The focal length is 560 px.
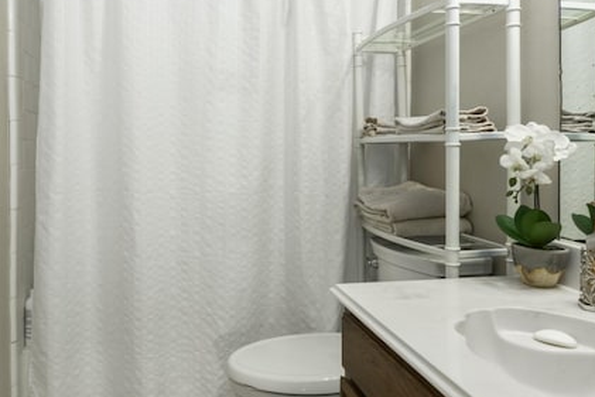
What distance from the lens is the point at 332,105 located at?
211cm

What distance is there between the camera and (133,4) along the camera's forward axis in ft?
6.42

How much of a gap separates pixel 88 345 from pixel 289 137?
1.04 m

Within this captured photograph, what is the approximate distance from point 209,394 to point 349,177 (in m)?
0.97

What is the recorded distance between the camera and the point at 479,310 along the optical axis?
105 centimetres

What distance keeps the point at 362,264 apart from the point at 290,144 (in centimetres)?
56

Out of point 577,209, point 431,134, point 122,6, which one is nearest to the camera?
point 577,209

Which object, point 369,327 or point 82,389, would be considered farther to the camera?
point 82,389

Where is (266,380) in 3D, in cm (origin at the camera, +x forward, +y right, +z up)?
(159, -9, -51)

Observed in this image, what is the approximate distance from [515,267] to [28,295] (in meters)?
1.73

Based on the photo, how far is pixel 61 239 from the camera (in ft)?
6.45

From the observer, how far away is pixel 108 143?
2.00 meters

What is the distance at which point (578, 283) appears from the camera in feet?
3.96

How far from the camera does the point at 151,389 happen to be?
209 centimetres

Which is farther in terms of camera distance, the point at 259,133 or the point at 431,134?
the point at 259,133

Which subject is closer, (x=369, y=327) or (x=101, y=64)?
(x=369, y=327)

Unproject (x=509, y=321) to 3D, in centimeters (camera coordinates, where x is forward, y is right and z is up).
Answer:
(105, 40, -23)

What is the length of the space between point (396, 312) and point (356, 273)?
116 cm

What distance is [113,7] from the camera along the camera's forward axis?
1.95 meters

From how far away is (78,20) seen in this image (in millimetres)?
1931

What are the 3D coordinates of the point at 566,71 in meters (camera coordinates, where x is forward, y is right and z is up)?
(1.27, 0.63, 0.30)

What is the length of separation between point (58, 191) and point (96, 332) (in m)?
0.52

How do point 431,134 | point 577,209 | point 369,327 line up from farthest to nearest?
1. point 431,134
2. point 577,209
3. point 369,327
